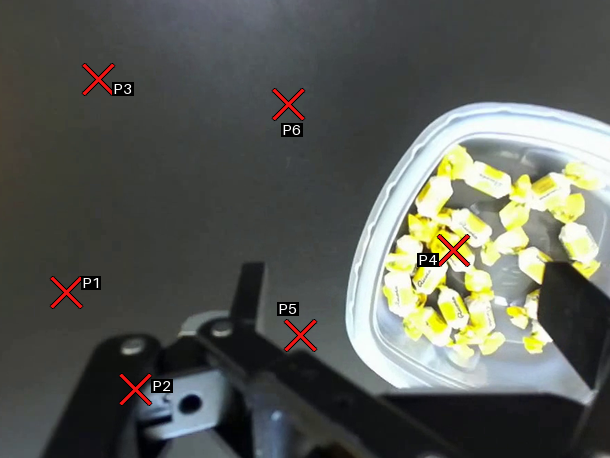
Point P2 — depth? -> 0.09 m.
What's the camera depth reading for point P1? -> 0.35 m.
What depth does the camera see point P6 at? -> 0.30 m.
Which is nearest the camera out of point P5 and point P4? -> Point P4.
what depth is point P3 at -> 0.31 m.
